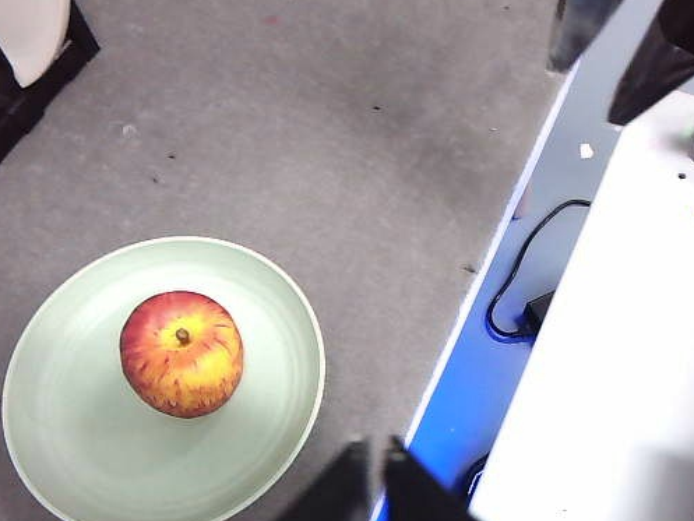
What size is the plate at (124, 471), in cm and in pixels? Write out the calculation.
Physical size ≈ 20.1 cm
Endpoints: (13, 463), (313, 313)
Size in pixels = √((313 − 13)² + (463 − 313)²) = 335 px
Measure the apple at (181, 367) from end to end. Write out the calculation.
Physical size ≈ 7.7 cm
Endpoints: (181, 291), (181, 416)
Size in pixels = 416 − 291 = 125 px
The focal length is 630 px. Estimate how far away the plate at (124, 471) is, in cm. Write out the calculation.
Distance = focal length × physical size ÷ size in pixels = 630 × 20.1 ÷ 335 = 37.8 cm
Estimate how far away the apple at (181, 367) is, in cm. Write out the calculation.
Distance = focal length × physical size ÷ size in pixels = 630 × 7.7 ÷ 125 = 38.8 cm
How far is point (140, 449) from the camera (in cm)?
40.1
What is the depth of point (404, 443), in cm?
39.9
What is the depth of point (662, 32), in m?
0.22
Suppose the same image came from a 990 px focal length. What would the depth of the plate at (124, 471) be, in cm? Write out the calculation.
Distance = focal length × physical size ÷ size in pixels = 990 × 20.1 ÷ 335 = 59.4 cm
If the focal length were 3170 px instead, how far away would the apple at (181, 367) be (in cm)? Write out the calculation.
Distance = focal length × physical size ÷ size in pixels = 3170 × 7.7 ÷ 125 = 195.3 cm
